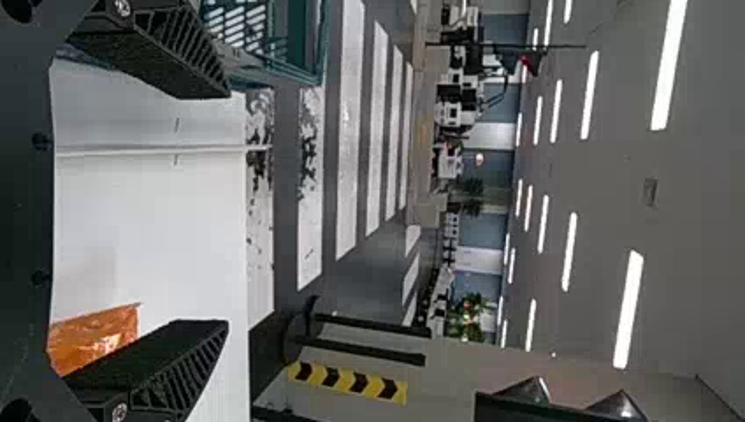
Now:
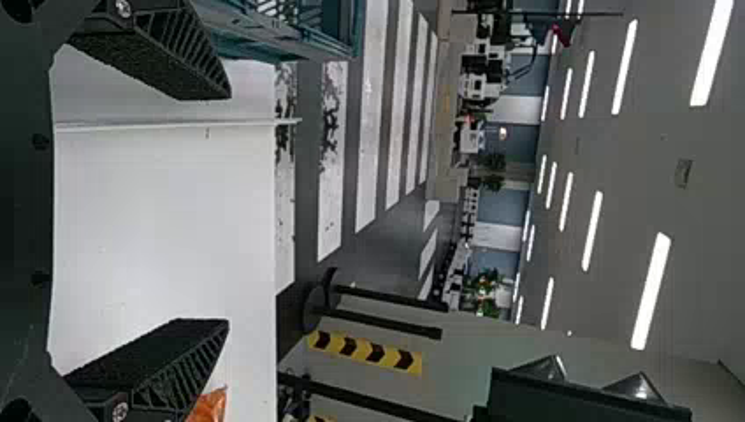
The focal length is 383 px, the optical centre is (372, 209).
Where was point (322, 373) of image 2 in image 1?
[304, 406]
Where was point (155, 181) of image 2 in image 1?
[120, 206]
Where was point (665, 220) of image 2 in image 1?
[637, 238]
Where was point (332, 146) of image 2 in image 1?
[311, 174]
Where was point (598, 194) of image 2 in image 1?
[573, 215]
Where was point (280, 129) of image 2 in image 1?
[257, 157]
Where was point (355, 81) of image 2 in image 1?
[332, 110]
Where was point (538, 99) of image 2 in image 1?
[512, 125]
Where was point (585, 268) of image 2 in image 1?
[566, 288]
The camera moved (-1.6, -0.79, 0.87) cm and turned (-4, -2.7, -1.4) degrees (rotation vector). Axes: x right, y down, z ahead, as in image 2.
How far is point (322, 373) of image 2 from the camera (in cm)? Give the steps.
Match in image 1: (304, 406)
Lens distortion: small
With the camera's turn undone = (304, 406) rotated by (4, 2.7, 1.4) degrees = (320, 371)
Parallax in x = 320 − 322 = -2 px, too small to triangulate
Depth by eye ≈ 260.9 cm
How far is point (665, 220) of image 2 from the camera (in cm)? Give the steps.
Match in image 1: (637, 238)
Lens distortion: small
With the camera's turn undone = (637, 238) rotated by (4, 2.7, 1.4) degrees = (663, 219)
Parallax in x = 663 − 665 = -2 px, too small to triangulate
Depth by eye ≈ 357.3 cm
